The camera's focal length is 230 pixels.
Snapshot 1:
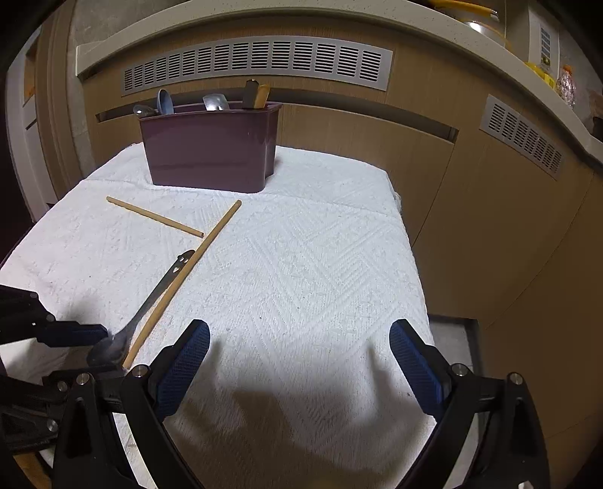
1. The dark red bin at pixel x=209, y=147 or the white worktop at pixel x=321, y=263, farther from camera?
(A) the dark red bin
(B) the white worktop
(A) the dark red bin
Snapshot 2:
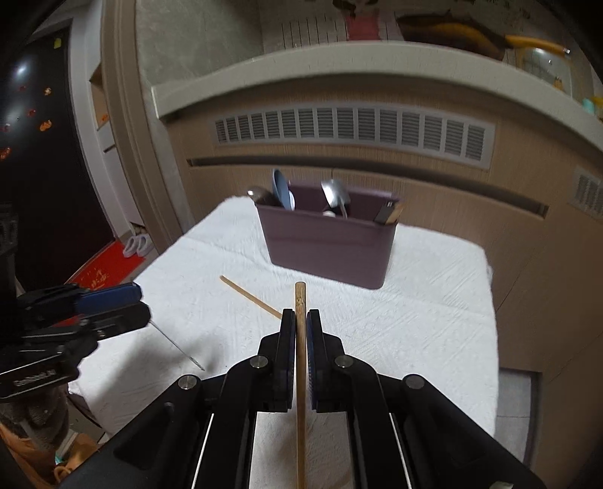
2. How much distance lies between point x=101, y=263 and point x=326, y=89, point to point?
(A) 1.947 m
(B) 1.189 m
(A) 1.947 m
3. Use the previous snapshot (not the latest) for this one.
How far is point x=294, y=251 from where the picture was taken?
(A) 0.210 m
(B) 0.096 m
(A) 0.210 m
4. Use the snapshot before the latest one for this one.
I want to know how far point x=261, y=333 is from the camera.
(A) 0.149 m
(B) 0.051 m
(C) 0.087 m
(A) 0.149 m
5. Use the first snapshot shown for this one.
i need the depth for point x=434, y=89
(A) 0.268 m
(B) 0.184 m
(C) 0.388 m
(A) 0.268 m
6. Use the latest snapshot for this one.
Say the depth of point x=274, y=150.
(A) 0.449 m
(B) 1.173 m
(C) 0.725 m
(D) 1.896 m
(A) 0.449 m
